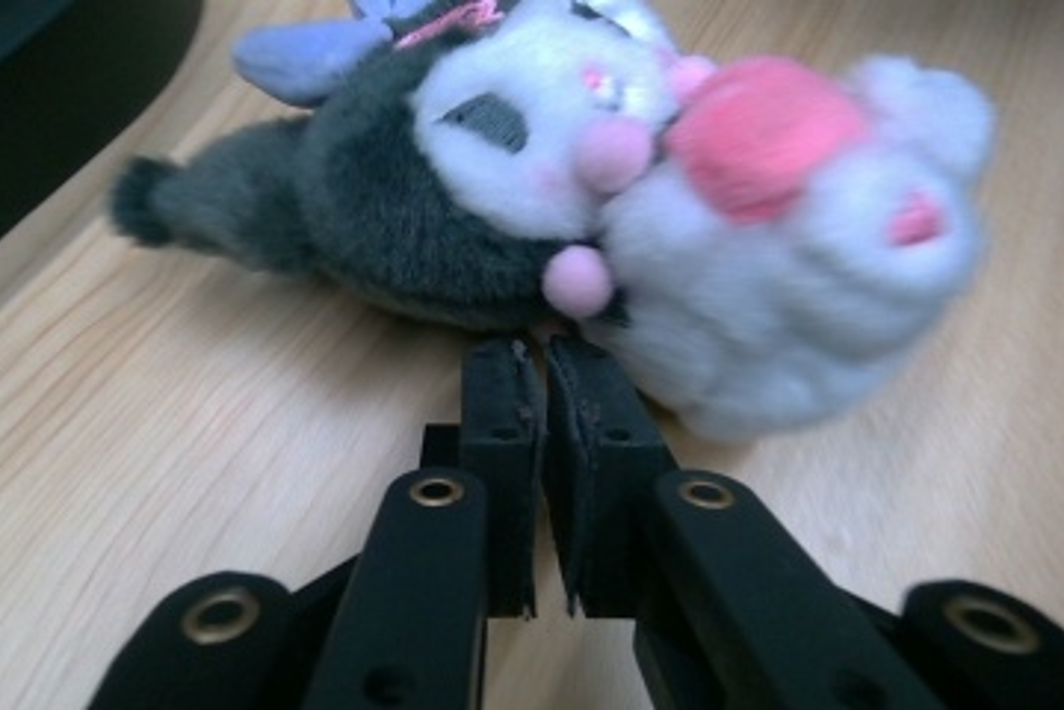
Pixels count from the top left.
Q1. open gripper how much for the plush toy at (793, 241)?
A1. I'd put it at 0.04 meters.

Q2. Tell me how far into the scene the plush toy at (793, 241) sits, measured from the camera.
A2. That's 0.08 meters.

